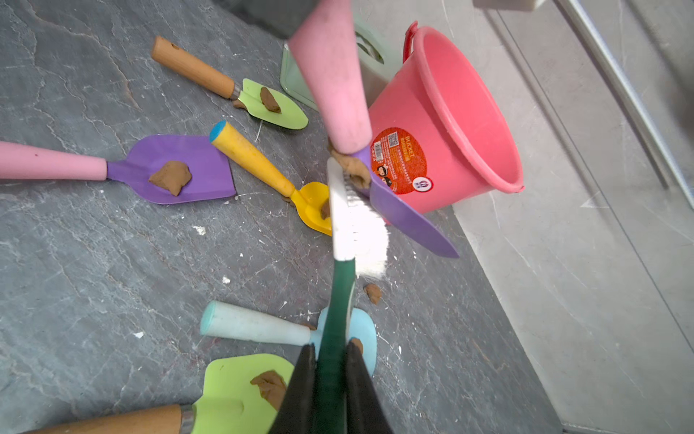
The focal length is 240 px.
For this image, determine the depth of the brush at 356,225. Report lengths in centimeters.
about 11.9 cm
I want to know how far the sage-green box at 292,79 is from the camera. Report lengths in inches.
about 14.2 in
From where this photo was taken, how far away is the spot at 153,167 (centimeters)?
about 22.4 cm
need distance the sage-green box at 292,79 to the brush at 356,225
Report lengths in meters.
about 0.318 m
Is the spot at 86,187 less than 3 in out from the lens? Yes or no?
no
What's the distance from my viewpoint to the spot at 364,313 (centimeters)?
about 30.5 cm
